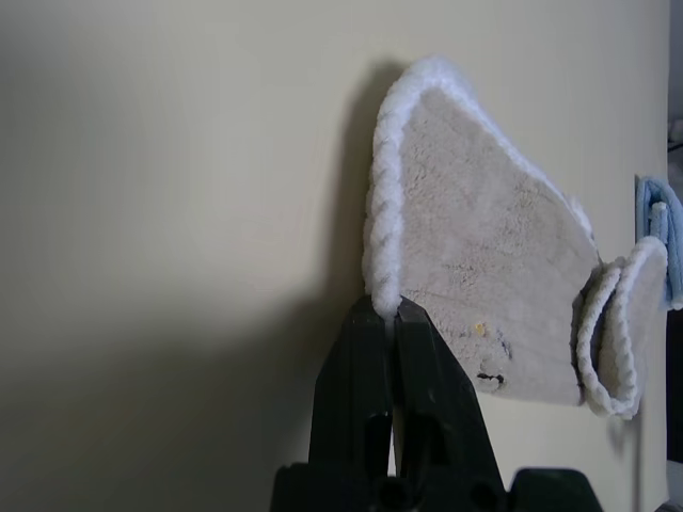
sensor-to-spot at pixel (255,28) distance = 12.6 centimetres.
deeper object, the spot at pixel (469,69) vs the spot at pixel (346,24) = The spot at pixel (469,69).
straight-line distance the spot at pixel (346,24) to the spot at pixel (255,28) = 4.3 centimetres.
